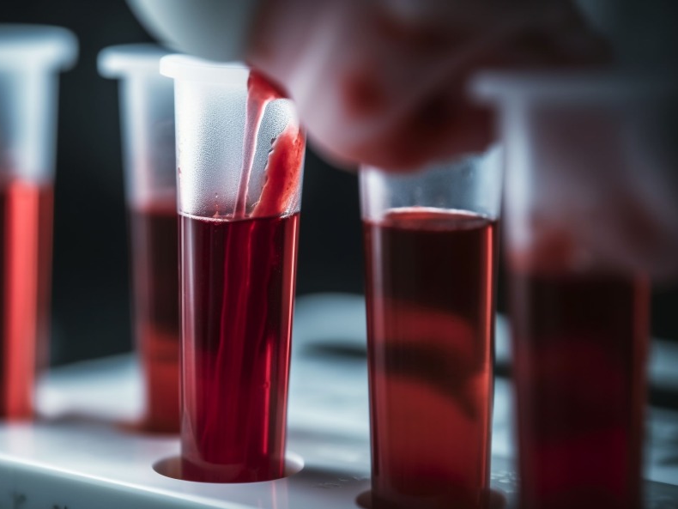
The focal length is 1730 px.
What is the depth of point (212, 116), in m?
0.187
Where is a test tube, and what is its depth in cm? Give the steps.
Pixel: (235, 269)
Edges: (231, 66), (235, 479)
Size in the image = √((235 − 231)² + (479 − 66)²) = 413 px
True size ≈ 4.5 cm
Distance from the camera = focal length × true size / size in the image = 1730 × 4.5 / 413 = 18.8 cm
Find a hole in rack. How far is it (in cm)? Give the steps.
Pixel: (176, 469)
Edges: (153, 468), (302, 464)
Size in the image = √((302 − 153)² + (468 − 464)²) = 149 px
True size ≈ 1.7 cm
Distance from the camera = focal length × true size / size in the image = 1730 × 1.7 / 149 = 19.7 cm
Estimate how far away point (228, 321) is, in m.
0.187
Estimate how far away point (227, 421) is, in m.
0.189
